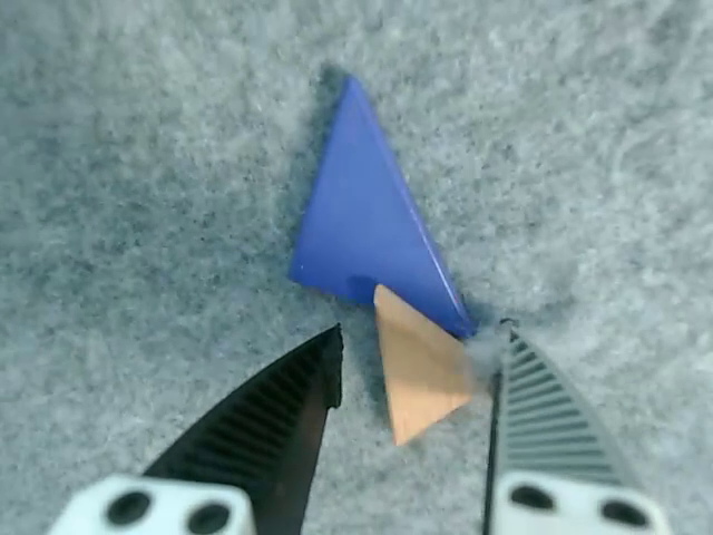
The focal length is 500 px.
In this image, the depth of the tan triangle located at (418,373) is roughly 0.123 meters.
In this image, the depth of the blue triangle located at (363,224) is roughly 0.117 meters.
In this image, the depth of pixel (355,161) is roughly 0.113 meters.
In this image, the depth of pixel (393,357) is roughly 0.121 meters.
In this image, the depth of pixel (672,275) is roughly 0.117 meters.
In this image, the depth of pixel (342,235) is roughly 0.119 meters.
